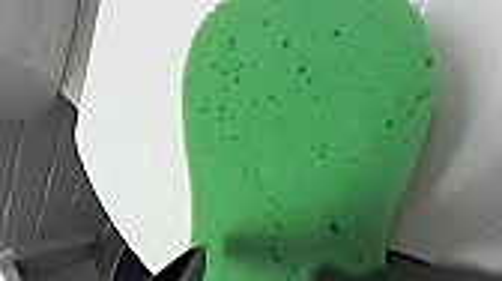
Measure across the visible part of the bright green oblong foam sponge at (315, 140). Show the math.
True size ~ 10.4 cm
Endpoints: (186, 140), (419, 140)
Apparent size = 419 - 186 = 233 px
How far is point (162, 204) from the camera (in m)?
0.249
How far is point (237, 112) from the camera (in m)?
0.123
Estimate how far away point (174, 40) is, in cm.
23.1
